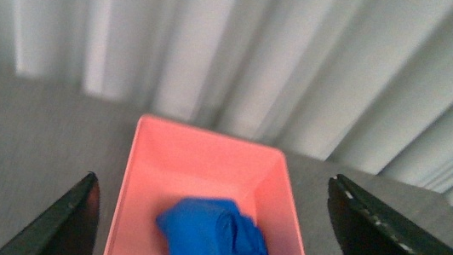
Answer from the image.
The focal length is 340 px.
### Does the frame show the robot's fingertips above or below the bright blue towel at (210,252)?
Above.

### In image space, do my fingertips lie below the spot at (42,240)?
No.

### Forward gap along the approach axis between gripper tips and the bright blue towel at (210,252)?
Around 19.5 centimeters.

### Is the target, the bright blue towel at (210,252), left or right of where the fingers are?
Right.

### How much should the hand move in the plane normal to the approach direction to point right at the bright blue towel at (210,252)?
Right 2.8 centimeters; down 29.2 centimeters.

